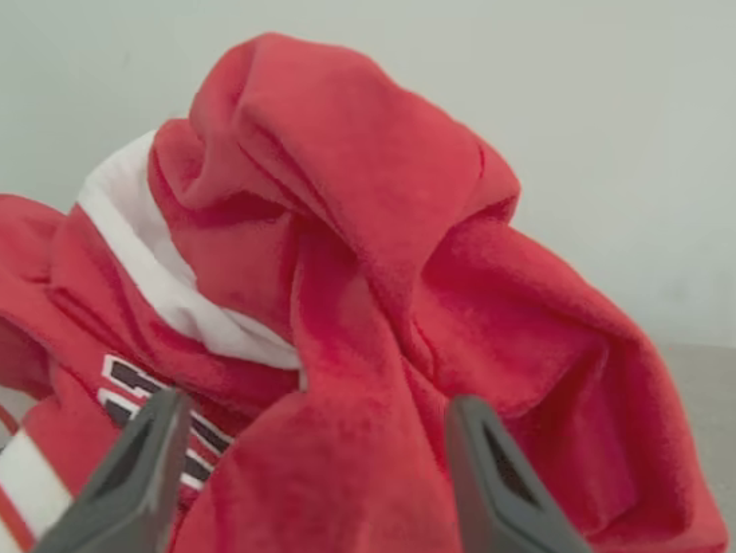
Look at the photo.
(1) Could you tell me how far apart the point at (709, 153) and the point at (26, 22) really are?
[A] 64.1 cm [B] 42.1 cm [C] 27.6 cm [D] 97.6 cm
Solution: [A] 64.1 cm
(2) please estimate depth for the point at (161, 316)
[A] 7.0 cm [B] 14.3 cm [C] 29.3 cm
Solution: [B] 14.3 cm
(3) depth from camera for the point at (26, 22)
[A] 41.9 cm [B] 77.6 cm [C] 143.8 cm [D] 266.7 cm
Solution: [A] 41.9 cm
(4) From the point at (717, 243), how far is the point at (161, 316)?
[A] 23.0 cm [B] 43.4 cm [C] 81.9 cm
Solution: [C] 81.9 cm
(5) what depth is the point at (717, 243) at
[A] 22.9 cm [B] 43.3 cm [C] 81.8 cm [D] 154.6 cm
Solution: [C] 81.8 cm
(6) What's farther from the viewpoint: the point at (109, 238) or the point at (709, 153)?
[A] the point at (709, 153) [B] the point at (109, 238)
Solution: [A] the point at (709, 153)
